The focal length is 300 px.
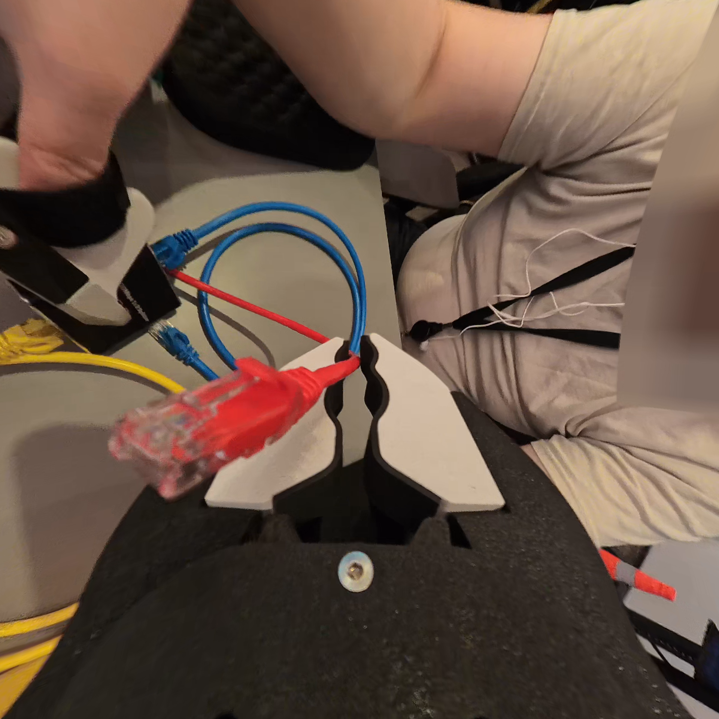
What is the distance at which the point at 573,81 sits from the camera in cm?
23.2

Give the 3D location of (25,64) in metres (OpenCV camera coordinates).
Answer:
(-0.089, -0.078, 0.080)

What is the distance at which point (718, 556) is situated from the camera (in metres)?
3.03

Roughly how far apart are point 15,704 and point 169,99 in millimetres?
301

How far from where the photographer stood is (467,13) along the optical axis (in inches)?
8.94

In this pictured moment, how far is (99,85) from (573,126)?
0.32 m

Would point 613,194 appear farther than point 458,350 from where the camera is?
No

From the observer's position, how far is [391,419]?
84 mm

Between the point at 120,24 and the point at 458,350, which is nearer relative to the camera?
the point at 120,24

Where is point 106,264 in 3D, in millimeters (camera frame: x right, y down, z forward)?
(-108, -40, 129)

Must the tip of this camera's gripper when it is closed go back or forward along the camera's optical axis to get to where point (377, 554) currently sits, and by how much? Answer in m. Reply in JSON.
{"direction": "back", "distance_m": 0.092}

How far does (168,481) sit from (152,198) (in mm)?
239

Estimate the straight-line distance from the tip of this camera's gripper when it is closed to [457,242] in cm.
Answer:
35.9

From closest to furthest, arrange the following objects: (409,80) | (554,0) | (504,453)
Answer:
(504,453) → (409,80) → (554,0)

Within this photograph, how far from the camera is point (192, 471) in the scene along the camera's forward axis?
4.3 centimetres

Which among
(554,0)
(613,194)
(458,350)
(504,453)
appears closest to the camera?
(504,453)

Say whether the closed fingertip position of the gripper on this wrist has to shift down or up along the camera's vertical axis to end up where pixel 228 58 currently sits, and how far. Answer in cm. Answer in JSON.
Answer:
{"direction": "up", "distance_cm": 20.8}

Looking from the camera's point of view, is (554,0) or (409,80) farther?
(554,0)

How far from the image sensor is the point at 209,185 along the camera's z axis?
0.23m

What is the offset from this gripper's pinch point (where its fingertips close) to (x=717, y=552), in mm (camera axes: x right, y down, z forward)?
(3644, 1976, 2924)

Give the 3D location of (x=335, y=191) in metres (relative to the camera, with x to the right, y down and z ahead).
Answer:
(-0.023, -0.161, 0.290)

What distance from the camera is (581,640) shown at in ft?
0.14

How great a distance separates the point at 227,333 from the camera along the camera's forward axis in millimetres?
234

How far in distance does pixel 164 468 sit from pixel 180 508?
28mm

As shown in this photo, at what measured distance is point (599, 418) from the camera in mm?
297

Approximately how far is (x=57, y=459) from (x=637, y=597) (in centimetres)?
416.1

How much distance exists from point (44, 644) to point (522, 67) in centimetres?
49.2
